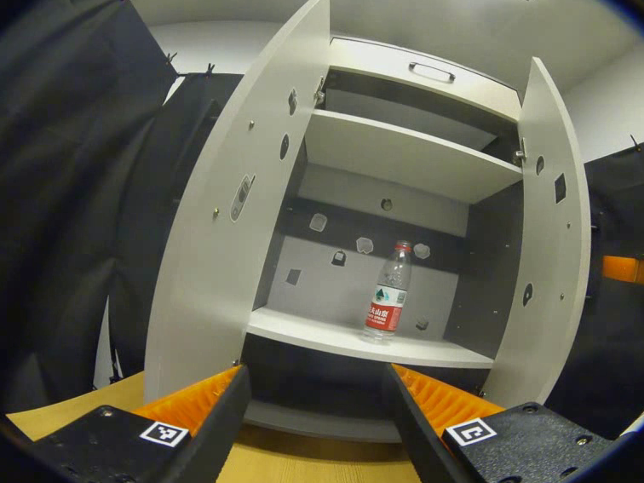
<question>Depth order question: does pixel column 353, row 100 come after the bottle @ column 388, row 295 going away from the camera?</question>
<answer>Yes.</answer>
